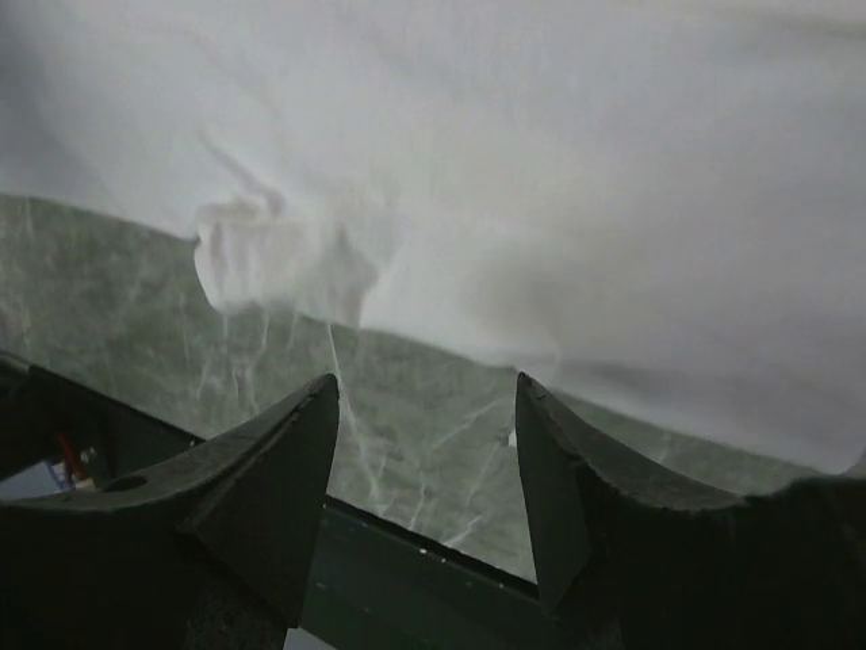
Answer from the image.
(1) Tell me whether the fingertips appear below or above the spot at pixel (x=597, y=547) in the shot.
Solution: above
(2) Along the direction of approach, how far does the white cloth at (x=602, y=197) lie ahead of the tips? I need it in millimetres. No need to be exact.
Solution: 51mm
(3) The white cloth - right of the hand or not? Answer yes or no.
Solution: yes
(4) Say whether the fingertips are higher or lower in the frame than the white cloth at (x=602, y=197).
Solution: lower
